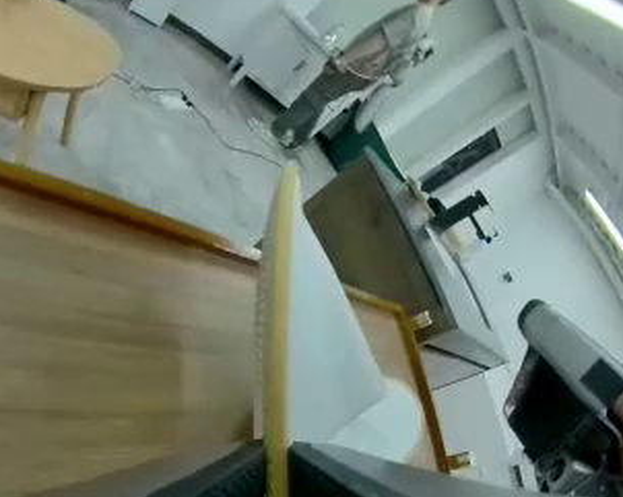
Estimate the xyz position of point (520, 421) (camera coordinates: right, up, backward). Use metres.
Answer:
(0.161, -0.123, -0.193)

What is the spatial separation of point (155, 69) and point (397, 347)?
210.1 centimetres

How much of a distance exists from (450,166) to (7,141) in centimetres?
500.8

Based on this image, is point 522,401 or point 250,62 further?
point 250,62

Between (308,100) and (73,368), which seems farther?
(308,100)

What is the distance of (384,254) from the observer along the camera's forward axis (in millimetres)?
623

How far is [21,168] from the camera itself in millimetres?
141

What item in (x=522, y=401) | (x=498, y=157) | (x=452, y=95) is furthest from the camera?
(x=498, y=157)

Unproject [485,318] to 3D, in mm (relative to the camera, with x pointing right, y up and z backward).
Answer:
(595, -222, -989)

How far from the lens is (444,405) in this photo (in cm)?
161.3

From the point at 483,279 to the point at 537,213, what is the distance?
1421 mm

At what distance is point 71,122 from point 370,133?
273.6cm

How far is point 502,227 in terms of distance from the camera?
16.623ft

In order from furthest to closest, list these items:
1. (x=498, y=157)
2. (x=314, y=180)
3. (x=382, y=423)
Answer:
(x=498, y=157), (x=314, y=180), (x=382, y=423)

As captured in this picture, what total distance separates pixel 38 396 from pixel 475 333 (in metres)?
0.695

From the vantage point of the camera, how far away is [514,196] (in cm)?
497.0

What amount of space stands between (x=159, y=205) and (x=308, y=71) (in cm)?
206.4

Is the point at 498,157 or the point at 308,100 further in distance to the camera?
the point at 498,157

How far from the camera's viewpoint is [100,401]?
5.26 inches

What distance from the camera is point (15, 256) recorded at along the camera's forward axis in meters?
0.130

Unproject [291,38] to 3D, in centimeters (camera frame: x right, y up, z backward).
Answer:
(-12.0, 170.7, -233.8)

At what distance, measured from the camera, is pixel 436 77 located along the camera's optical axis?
11.085 feet

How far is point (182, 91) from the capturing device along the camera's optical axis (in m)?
1.781
